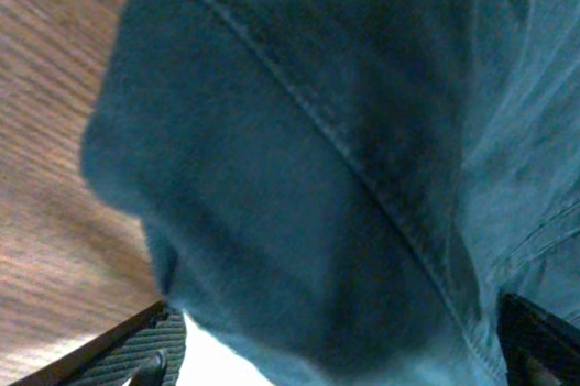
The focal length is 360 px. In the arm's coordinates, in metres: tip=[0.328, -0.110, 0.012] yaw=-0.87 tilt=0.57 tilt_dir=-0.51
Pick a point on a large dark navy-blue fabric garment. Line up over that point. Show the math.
Large dark navy-blue fabric garment: pixel (385, 155)
Going straight down, the gripper lands at: (326, 300)
Error right in the image: about 0.025 m
Error up in the image: about 0.038 m
Image right, in the arm's axes = (cos(yaw), sin(yaw)) = (cos(-0.87), sin(-0.87)) = (0.645, -0.764)
Image up, in the arm's axes = (-sin(yaw), cos(yaw)) = (0.764, 0.645)
Move = error right * image right + error up * image up = 0.025 * (0.645, -0.764) + 0.038 * (0.764, 0.645) = (0.045, 0.005) m
Goal = tip + move = (0.328, -0.110) + (0.045, 0.005) = (0.373, -0.105) m
Length of the move = sqrt(0.045^2 + 0.005^2) = 0.045 m
Lined up before moving (within 0.02 m)? 0.045 >= 0.02, so no
